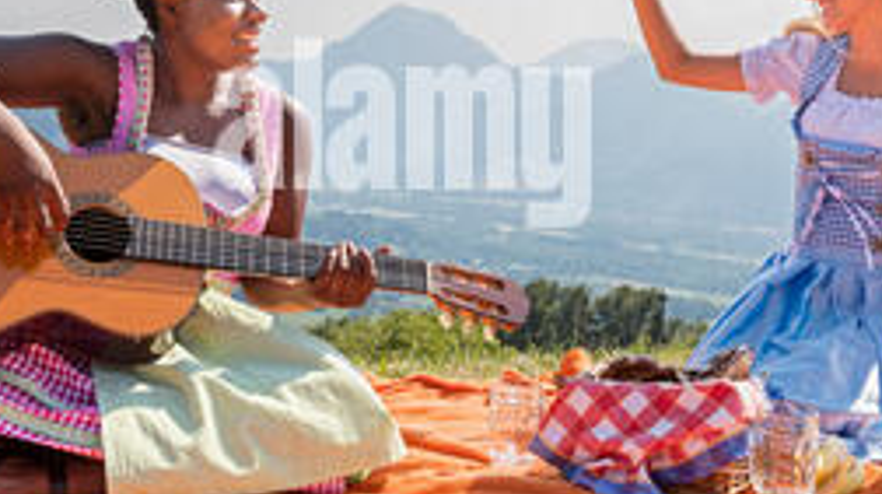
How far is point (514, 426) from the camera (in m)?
4.28
